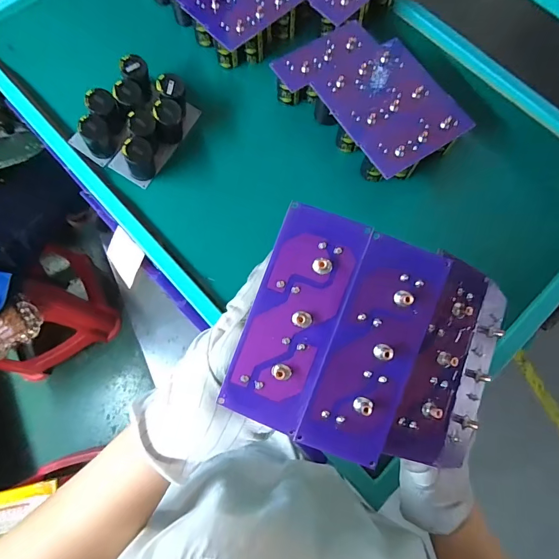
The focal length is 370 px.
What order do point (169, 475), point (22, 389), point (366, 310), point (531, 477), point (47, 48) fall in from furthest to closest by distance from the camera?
point (531, 477), point (22, 389), point (47, 48), point (169, 475), point (366, 310)

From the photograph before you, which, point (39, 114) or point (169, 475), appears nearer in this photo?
point (169, 475)

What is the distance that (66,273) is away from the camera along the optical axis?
139.3 centimetres

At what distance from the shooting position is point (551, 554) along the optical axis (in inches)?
54.85

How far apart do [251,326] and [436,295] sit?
11.7 centimetres

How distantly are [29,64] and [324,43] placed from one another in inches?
18.46

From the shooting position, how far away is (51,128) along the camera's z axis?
501 mm

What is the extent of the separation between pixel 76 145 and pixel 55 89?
226 mm

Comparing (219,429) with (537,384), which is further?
(537,384)

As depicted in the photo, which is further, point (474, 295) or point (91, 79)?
point (91, 79)

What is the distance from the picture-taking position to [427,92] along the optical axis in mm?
476

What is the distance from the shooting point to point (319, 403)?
0.754 feet

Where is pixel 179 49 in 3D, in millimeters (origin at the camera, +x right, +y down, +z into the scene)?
(-152, -349, 570)

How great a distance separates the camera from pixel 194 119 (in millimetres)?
518

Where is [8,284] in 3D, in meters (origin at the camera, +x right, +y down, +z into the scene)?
(-0.625, 0.010, 0.864)

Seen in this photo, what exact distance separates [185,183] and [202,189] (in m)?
0.023

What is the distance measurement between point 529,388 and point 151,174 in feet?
4.895

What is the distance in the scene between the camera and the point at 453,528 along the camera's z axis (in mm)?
303

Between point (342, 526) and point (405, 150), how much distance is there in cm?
39.8

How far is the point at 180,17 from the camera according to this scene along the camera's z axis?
1.847 feet

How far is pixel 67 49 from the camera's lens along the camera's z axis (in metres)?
0.618

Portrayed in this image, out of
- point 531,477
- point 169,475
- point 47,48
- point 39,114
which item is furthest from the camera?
point 531,477

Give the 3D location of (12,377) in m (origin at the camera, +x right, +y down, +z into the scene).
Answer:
(-0.908, 0.332, 1.274)
